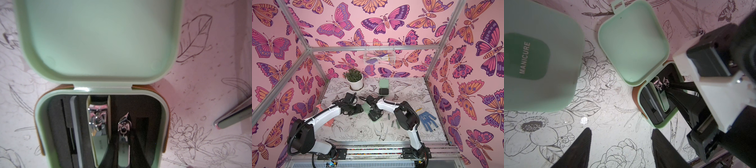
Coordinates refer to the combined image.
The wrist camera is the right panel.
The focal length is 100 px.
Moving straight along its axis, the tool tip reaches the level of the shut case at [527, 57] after 40 millimeters.
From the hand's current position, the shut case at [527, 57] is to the left.
